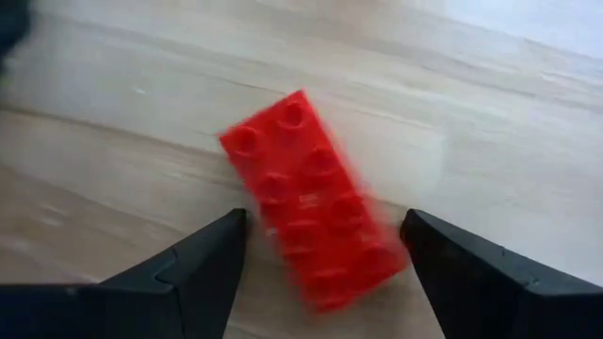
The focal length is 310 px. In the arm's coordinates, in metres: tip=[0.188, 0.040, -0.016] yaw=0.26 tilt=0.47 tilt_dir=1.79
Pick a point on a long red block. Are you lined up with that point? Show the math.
Long red block: pixel (316, 224)
Where the gripper would land: (332, 225)
Gap right in the image ≈ -0.007 m
Gap up in the image ≈ 0.002 m
Image right, in the arm's axes = (cos(yaw), sin(yaw)) = (cos(0.26), sin(0.26)) = (0.966, 0.257)
Image up, in the arm's axes = (-sin(yaw), cos(yaw)) = (-0.257, 0.966)
Move = gap right × image right + gap up × image up = -0.007 × (0.966, 0.257) + 0.002 × (-0.257, 0.966) = (-0.007, 0.000) m
New position = tip + move = (0.188, 0.040) + (-0.007, 0.000) = (0.181, 0.040) m
Distance to move = √((-0.007)² + 0.000²) = 0.007 m
Lined up (within 0.02 m)? 0.007 < 0.02, so yes
